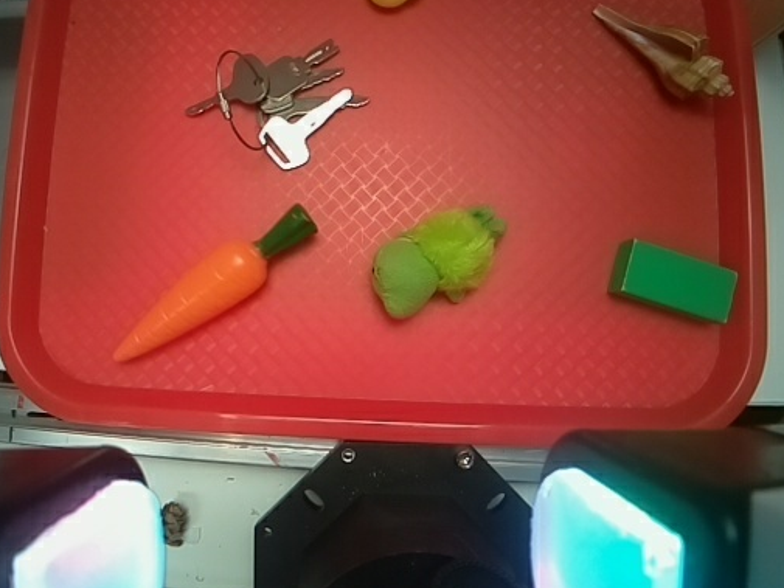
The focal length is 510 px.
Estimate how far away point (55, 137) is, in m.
0.289
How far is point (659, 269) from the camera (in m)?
0.256
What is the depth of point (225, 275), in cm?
25.5
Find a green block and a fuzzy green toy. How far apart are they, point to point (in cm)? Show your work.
Green block: at (674, 280), depth ≈ 25.6 cm
Fuzzy green toy: at (435, 258), depth ≈ 25.5 cm
Difference in the image plane ≈ 12.6 cm
Depth difference = 25.6 − 25.5 = 0.1 cm
Total distance = √(difference in the image plane² + depth difference²) = √(12.6² + 0.1²) = 12.6 cm
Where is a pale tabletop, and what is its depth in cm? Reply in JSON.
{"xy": [218, 492], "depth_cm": 27.0}
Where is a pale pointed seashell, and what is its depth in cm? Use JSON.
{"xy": [665, 53], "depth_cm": 26.8}
